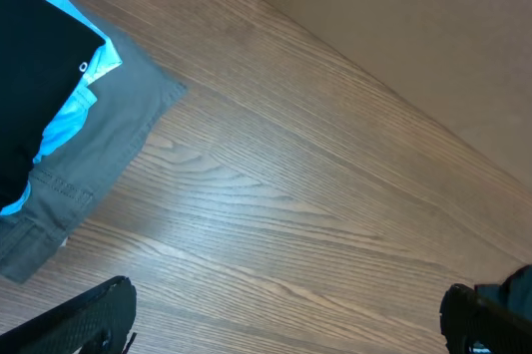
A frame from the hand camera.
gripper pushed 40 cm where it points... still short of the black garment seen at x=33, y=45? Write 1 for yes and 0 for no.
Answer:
0
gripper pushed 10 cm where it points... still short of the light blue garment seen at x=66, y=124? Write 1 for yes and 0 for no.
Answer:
1
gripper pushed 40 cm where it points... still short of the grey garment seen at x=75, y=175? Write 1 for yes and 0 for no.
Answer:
0
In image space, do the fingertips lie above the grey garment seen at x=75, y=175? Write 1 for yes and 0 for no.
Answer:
0
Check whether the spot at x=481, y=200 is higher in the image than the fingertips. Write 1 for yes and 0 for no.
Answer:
1
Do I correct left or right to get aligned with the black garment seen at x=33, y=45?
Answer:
Left
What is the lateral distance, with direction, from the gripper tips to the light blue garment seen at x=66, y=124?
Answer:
0.215 m left
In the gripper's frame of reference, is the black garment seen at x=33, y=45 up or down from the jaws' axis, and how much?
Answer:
0.056 m up
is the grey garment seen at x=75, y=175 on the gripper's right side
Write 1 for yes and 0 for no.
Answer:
0
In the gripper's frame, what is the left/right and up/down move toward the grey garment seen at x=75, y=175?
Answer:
0.212 m left / 0.062 m down
